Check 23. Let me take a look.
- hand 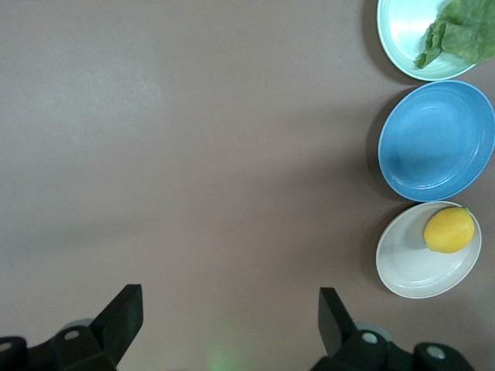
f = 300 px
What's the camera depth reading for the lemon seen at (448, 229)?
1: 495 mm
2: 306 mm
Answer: 1
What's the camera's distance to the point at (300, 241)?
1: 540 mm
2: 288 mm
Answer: 1
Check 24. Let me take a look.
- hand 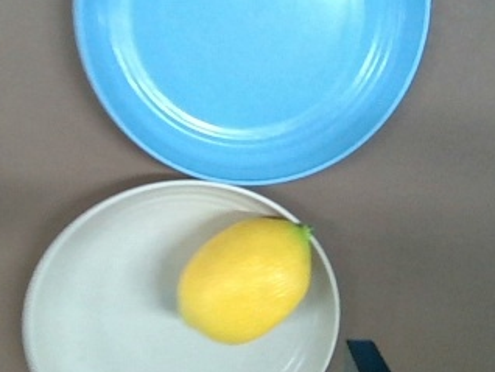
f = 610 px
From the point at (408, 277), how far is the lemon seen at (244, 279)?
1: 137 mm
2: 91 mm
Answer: 1
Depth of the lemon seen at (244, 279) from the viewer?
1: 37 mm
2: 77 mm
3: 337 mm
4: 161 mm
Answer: 3
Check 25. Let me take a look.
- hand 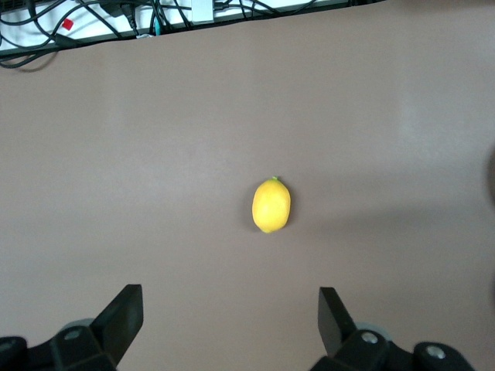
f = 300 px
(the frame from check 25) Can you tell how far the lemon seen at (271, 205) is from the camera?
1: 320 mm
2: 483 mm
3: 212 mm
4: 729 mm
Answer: 2
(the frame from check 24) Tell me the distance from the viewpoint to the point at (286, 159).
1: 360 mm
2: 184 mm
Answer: 1
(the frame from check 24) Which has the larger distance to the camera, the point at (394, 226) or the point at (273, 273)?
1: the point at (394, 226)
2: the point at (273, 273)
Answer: 1
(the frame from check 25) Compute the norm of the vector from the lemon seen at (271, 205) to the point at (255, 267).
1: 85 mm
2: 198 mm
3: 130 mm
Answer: 3
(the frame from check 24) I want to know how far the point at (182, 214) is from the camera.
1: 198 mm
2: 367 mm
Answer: 2
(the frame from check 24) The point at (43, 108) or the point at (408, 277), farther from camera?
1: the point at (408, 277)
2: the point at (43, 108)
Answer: 1
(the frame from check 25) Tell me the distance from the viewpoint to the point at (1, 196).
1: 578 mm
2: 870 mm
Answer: 1
